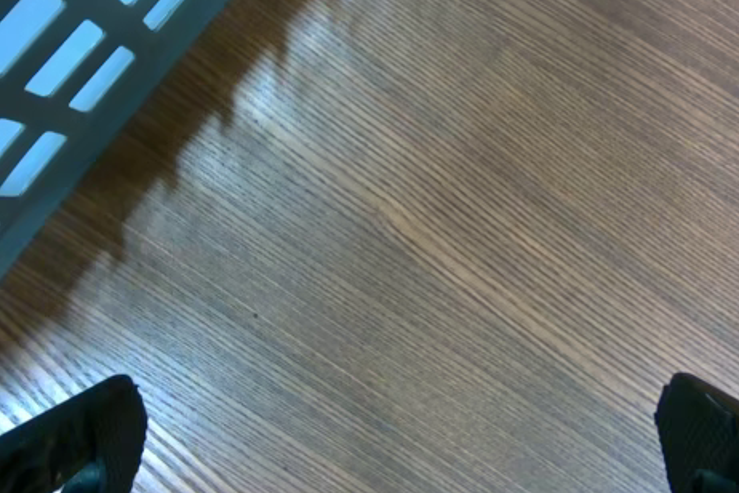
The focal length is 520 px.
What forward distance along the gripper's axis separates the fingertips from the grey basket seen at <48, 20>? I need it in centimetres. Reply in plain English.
The forward offset of the grey basket seen at <48, 20> from the gripper's fingertips along the approach axis is 7.5 centimetres.
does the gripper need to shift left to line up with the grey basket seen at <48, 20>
yes
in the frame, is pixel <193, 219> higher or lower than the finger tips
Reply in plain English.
In the frame, pixel <193, 219> appears higher than the finger tips.
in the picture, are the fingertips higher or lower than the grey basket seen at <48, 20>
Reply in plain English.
In the picture, the fingertips appear lower than the grey basket seen at <48, 20>.
